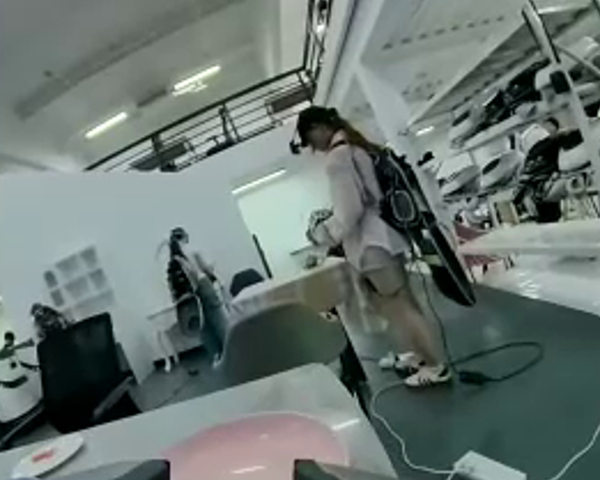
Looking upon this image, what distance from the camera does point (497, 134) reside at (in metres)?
2.14

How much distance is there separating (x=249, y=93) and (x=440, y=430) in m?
6.05

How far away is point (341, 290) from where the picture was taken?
186.7cm

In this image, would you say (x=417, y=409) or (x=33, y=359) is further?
(x=33, y=359)

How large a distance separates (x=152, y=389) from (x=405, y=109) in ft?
12.89

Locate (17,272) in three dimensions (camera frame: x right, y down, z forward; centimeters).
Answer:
(-390.0, 34.0, 383.1)

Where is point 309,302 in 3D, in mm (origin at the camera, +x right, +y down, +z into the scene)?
(54, 329, 1849)

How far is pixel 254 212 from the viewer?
21.712 ft

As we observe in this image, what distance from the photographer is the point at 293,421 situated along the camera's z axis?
0.34 metres

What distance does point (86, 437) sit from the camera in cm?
51.2

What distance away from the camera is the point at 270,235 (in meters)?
6.61

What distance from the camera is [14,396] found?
286.4 centimetres

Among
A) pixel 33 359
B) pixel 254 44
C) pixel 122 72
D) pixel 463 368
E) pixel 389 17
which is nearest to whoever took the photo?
pixel 463 368

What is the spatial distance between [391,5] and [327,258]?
204.8cm

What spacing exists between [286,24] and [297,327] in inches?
271.79

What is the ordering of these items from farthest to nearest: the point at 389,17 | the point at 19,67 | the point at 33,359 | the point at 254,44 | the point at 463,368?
the point at 254,44, the point at 19,67, the point at 33,359, the point at 389,17, the point at 463,368

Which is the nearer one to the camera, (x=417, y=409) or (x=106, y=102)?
(x=417, y=409)

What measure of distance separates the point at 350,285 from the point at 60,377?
5.059 feet

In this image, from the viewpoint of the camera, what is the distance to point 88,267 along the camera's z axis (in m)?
3.94

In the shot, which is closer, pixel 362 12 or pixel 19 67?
pixel 362 12

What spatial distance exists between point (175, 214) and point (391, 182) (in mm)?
3262

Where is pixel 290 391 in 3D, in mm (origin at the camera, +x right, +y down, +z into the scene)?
(-8, 224, 487)

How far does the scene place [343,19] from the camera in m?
3.04
